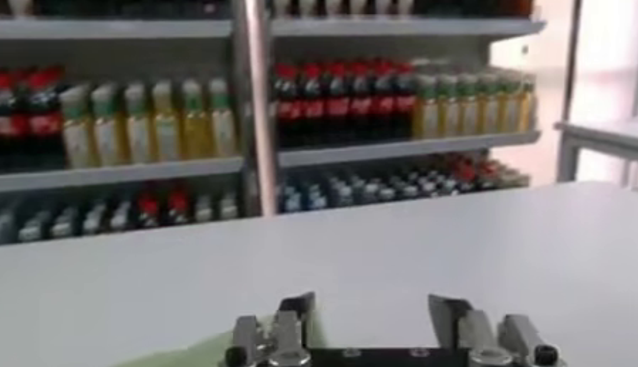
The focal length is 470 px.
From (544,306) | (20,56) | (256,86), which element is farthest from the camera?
(20,56)

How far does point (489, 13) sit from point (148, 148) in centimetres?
107.9

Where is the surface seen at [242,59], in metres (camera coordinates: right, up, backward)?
(-0.185, 0.303, -1.165)

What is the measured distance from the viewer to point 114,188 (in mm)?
1439

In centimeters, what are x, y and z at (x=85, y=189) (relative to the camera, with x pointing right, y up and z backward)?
(-69.2, -2.0, -143.7)

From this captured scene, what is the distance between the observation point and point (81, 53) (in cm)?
141.5

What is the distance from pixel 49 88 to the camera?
1183 mm

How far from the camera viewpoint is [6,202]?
1374 mm

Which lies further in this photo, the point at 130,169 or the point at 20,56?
the point at 20,56

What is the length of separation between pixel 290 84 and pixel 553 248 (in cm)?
92.5

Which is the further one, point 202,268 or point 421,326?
point 202,268

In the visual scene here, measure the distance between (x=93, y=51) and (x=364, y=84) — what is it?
0.80 metres

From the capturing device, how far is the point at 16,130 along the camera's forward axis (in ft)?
3.79

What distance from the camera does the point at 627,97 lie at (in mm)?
2292

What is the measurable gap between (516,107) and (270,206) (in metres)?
0.85

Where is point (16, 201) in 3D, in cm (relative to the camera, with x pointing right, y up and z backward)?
(-85.9, -5.1, -137.9)

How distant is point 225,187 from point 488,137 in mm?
841

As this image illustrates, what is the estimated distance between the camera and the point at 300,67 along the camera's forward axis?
143.6cm

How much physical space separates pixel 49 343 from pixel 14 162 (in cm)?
98.2

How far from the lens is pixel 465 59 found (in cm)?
175.8

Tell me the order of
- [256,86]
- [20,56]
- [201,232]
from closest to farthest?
[201,232] → [256,86] → [20,56]

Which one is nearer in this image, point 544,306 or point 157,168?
point 544,306

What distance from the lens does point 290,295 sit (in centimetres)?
42.7
